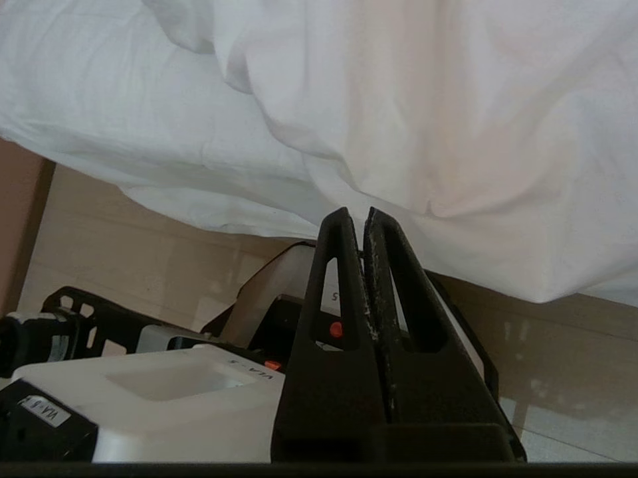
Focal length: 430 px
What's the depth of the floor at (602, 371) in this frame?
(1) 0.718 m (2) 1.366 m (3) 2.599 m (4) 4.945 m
(1)
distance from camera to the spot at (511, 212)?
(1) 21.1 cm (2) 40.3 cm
(1)
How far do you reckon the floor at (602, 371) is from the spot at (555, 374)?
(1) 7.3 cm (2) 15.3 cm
(1)
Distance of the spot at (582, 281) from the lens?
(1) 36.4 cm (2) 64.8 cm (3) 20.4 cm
(3)
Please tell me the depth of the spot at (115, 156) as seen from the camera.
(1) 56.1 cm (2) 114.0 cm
(1)
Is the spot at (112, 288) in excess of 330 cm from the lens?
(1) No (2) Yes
(1)
